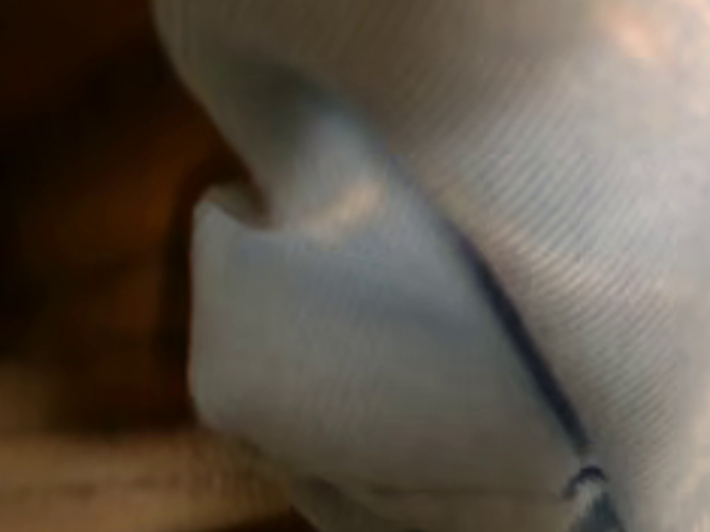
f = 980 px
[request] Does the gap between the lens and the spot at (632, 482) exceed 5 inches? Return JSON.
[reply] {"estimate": false}
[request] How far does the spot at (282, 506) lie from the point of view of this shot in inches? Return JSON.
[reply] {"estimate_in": 3.7}
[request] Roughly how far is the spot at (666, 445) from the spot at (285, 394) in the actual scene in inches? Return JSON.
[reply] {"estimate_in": 1.3}
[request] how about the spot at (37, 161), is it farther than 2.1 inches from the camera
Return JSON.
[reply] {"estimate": true}
